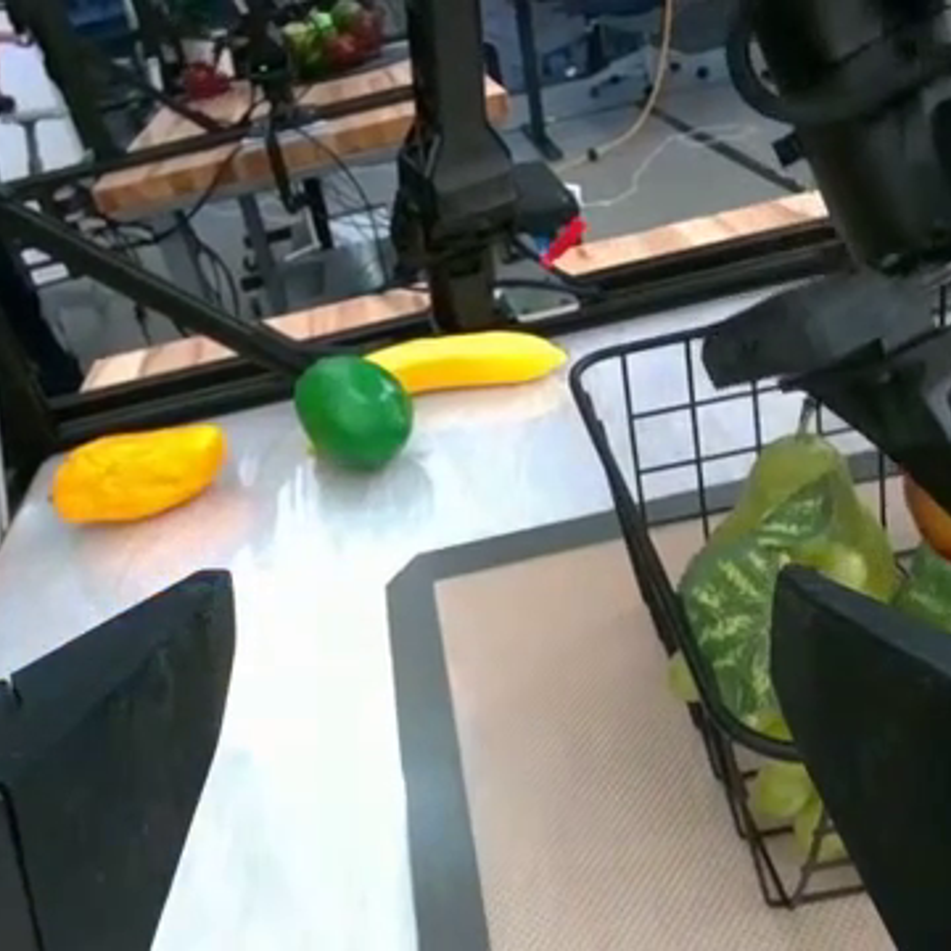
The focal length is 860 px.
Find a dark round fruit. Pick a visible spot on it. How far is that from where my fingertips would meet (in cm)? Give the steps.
Where the fingertips would meet: at (522, 614), depth ≈ 10.9 cm
Dark round fruit: at (352, 400), depth ≈ 54.4 cm
Forward = object depth - fingertip depth = 54.4 - 10.9 = 43.5 cm
Right of the fingertips ≈ -6.5 cm
Down from the fingertips ≈ -6.1 cm
Total distance = sqrt(forward^2 + right^2 + down^2) = sqrt(43.5^2 + (-6.5)^2 + (-6.1)^2) = 44.4 cm
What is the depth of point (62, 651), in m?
0.081
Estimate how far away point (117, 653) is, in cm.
8.0
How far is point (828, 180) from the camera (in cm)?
28.8
